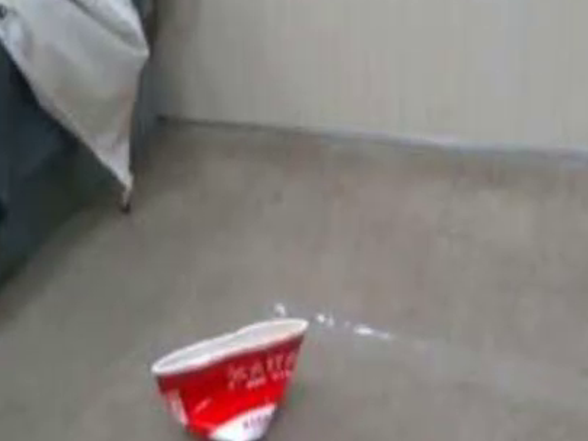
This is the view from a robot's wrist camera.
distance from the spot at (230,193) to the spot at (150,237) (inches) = 5.7
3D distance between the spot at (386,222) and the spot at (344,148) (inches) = 8.3
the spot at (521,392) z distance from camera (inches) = 29.3
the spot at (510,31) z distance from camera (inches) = 43.0
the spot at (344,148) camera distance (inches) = 47.3
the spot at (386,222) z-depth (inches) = 40.0
